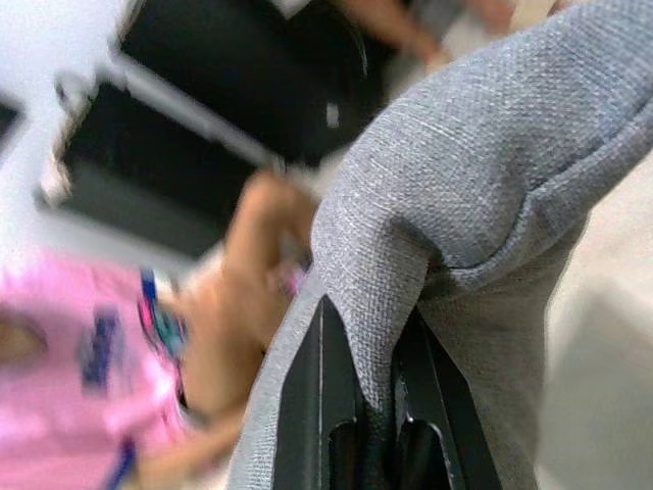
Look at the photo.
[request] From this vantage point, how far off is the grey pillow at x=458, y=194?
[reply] approximately 0.072 meters
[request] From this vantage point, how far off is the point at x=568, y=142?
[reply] approximately 0.071 meters
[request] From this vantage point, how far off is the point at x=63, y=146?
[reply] approximately 1.166 meters
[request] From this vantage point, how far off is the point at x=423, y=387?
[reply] approximately 0.069 meters
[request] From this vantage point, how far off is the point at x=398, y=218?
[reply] approximately 0.075 meters
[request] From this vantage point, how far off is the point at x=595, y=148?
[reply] approximately 0.070 meters
